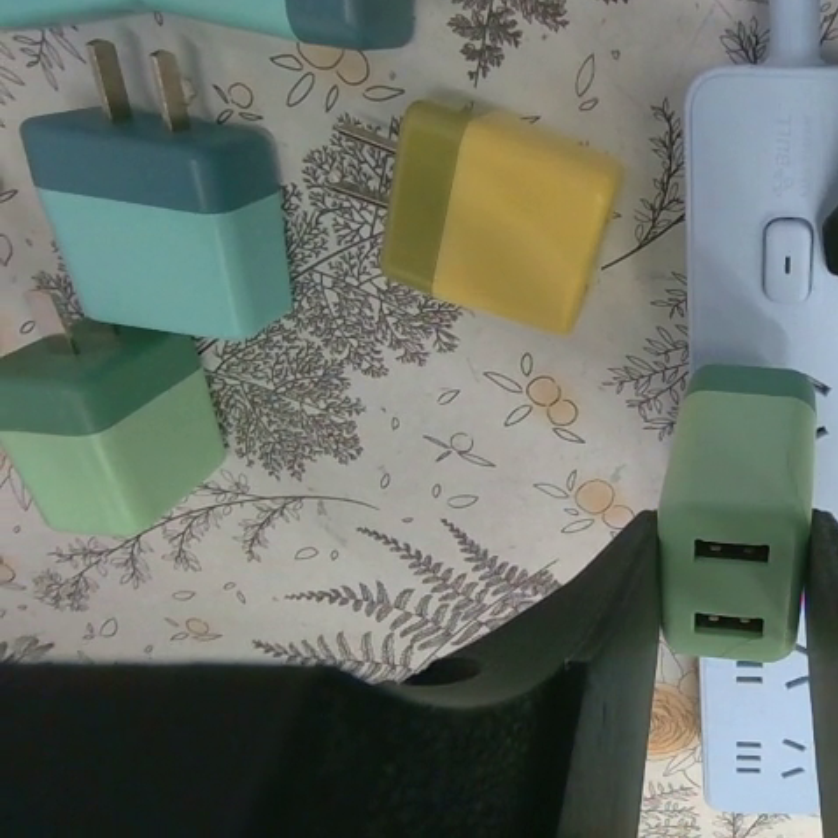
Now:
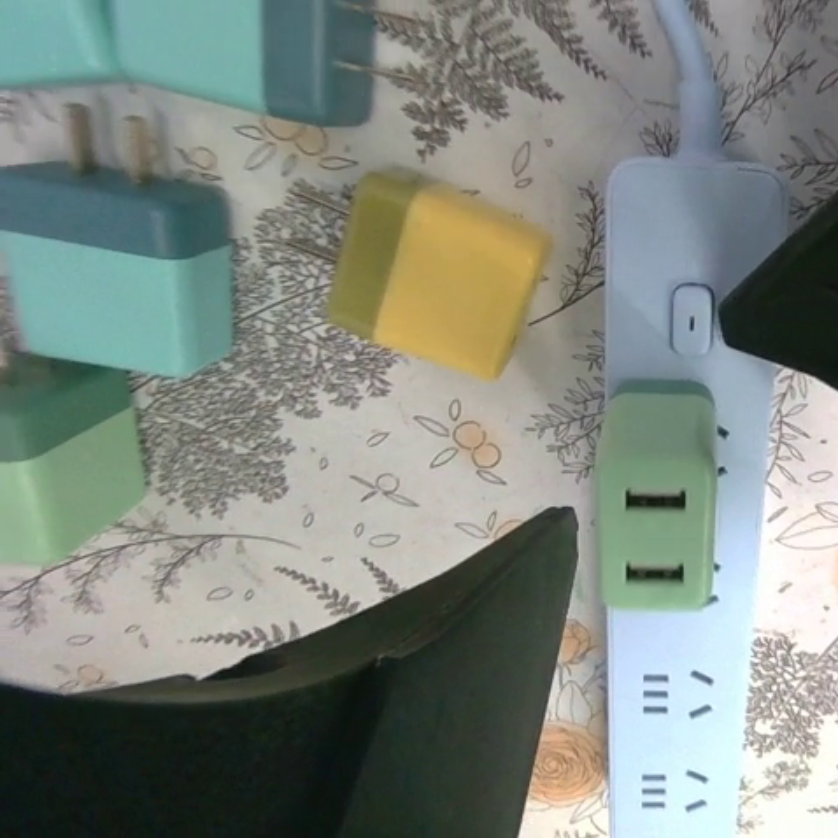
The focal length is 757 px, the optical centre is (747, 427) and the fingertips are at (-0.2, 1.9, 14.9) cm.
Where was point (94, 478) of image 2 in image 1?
[168, 446]
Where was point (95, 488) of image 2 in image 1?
[170, 456]
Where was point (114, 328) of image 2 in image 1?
[167, 291]
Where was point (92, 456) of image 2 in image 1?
[163, 425]
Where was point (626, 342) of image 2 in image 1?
[712, 288]
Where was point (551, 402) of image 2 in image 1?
[629, 353]
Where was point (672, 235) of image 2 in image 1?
[762, 160]
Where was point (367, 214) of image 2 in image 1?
[414, 153]
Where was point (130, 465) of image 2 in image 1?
[206, 428]
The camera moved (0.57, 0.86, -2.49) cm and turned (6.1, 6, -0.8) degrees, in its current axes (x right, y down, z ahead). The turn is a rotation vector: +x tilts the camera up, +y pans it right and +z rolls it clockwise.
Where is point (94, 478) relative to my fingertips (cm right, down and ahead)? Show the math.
Match in image 1: (168, 446)
Lens distortion: small
With the camera's turn undone = (168, 446) rotated by (-6.1, -6, 0.8) degrees = (24, 523)
Parallax in x = 24 - 94 = -70 px
Pixels from centre = 24 - 747 = -723 px
Depth = (focal length · move right - pixels from centre · move ahead) / parallax = (757 · 0.57 - (-723) · (-2.49)) / (-70) = (431.49 - 1800.27) / (-70) = -1368.78 / (-70) = 19.6 cm
Right of the camera ≈ -17.2 cm
Down from the camera ≈ 1.4 cm
From the fingertips = (right, down, depth) - fingertips = (-17.2, 1.4, 19.6) - (-0.2, 1.9, 14.9) = (-17.0, -0.5, 4.7) cm
Between the fingers? no
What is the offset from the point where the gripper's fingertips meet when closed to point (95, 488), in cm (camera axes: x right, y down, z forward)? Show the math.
Match in image 1: (170, 456)
Lens distortion: small
With the camera's turn undone = (170, 456) rotated by (-6.1, -6, 0.8) degrees = (25, 534)
Parallax in x = 25 - 95 = -70 px
Pixels from centre = 25 - 747 = -722 px
Depth = (focal length · move right - pixels from centre · move ahead) / parallax = (757 · 0.57 - (-722) · (-2.49)) / (-70) = (431.49 - 1797.78) / (-70) = -1366.29 / (-70) = 19.5 cm
Right of the camera ≈ -17.0 cm
Down from the camera ≈ 1.6 cm
From the fingertips = (right, down, depth) - fingertips = (-17.0, 1.6, 19.5) - (-0.2, 1.9, 14.9) = (-16.8, -0.3, 4.6) cm
Between the fingers? no
